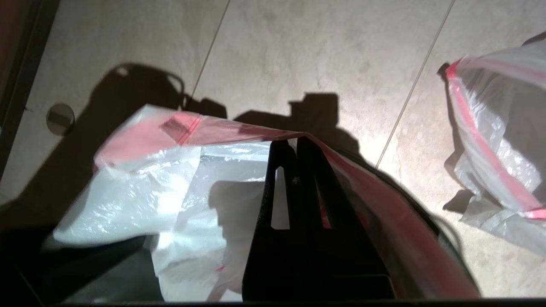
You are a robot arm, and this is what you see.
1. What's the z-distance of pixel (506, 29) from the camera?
I'd say 14.1 in.
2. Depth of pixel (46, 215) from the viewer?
The camera is 19.6 in from pixel (46, 215).
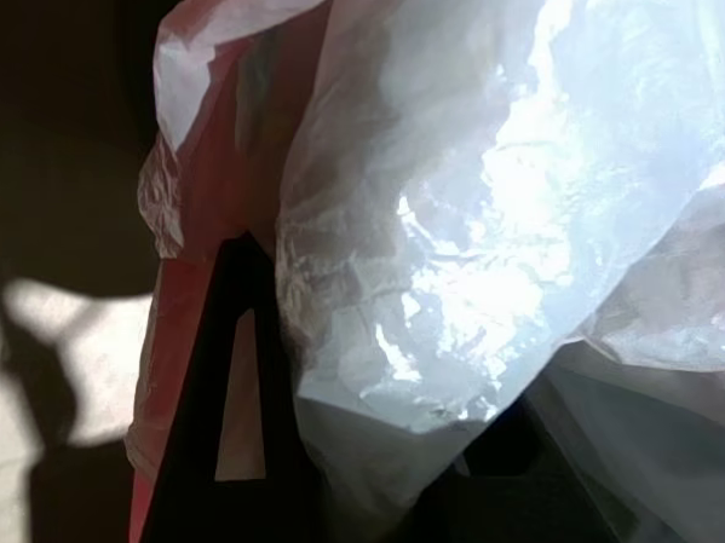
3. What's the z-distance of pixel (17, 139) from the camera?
I'd say 13.8 in.
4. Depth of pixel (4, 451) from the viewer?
The camera is 15.9 in from pixel (4, 451).
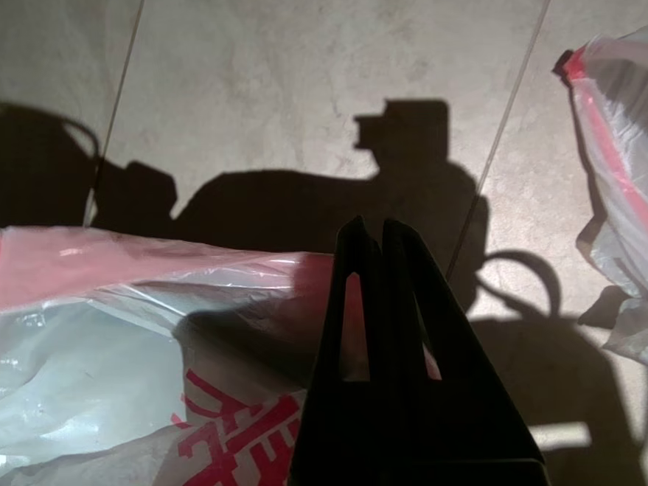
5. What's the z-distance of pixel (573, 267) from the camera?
I'd say 13.6 in.
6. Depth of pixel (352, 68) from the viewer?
The camera is 14.4 in from pixel (352, 68).
